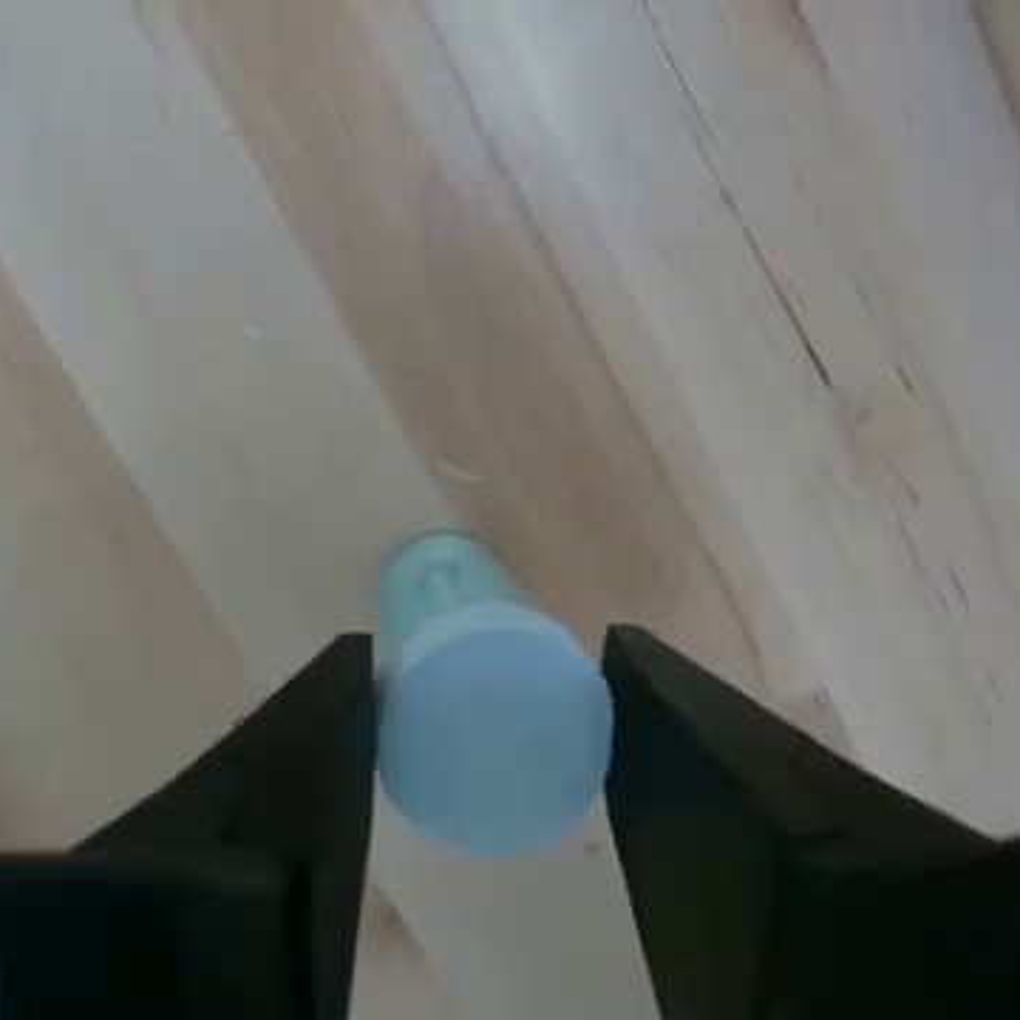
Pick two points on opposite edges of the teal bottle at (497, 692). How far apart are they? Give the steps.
Physical size ≈ 2.3 cm
Edge pixels: (381, 692), (607, 692)
Size in the image = 607 − 381 = 226 px
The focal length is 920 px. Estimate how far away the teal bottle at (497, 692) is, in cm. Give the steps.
Depth = focal length × physical size / size in the image = 920 × 2.3 / 226 = 9.4 cm
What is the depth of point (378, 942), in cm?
16.8
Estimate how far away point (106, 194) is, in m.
0.145
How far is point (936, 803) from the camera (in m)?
0.165
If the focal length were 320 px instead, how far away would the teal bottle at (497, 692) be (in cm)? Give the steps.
Depth = focal length × physical size / size in the image = 320 × 2.3 / 226 = 3.3 cm
